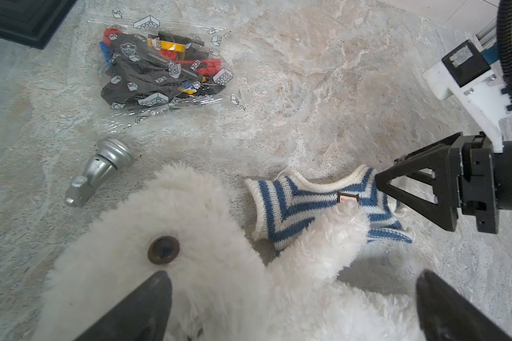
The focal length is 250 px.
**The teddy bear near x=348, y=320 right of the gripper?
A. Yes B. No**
A

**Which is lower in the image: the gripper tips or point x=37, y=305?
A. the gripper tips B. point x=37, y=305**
B

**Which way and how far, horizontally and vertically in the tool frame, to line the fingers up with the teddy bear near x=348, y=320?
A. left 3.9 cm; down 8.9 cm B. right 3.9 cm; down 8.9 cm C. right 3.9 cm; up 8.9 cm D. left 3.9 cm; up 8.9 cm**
B

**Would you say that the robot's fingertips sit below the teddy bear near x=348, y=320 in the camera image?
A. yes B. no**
B

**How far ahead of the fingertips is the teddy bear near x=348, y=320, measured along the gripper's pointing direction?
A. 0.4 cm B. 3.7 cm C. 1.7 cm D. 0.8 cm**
B

